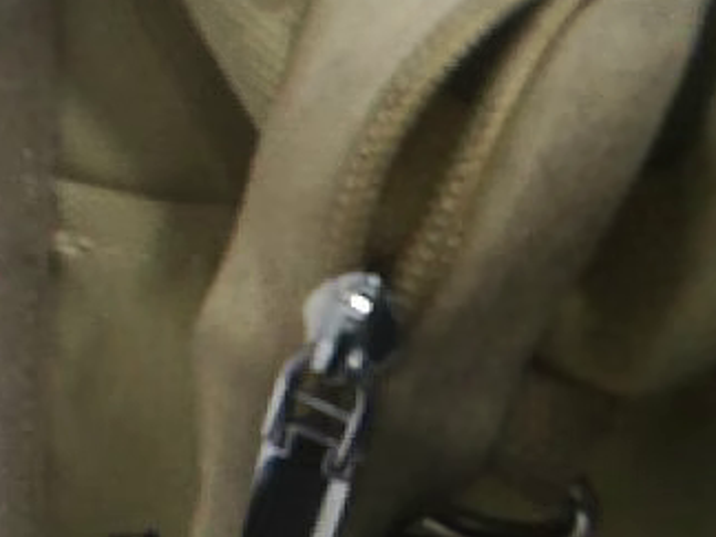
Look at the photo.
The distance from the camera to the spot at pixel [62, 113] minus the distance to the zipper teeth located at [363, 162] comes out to 0.026 metres.
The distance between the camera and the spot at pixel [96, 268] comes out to 0.127 metres.
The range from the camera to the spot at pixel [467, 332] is 0.098 metres.
